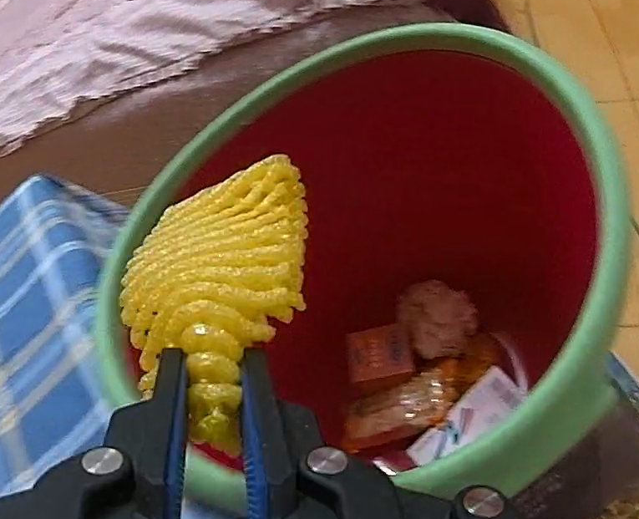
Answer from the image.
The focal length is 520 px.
1. Am I right that the spot at 456,228 is closer to the camera than the red bucket at pixel 617,239, or not?
No
